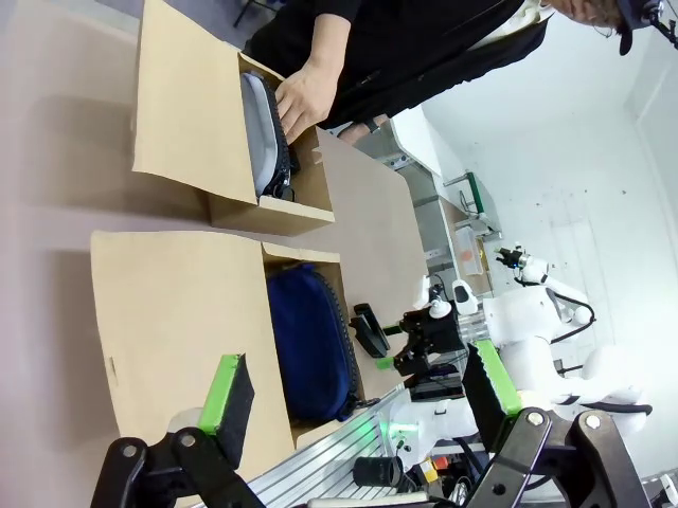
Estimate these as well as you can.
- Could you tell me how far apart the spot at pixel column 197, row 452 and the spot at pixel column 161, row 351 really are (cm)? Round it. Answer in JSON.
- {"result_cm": 24}
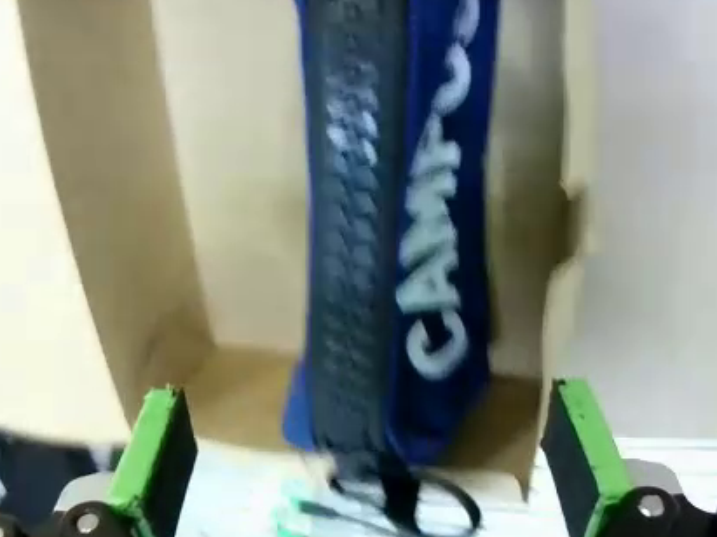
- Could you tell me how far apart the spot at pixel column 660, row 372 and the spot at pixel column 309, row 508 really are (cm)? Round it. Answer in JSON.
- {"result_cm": 37}
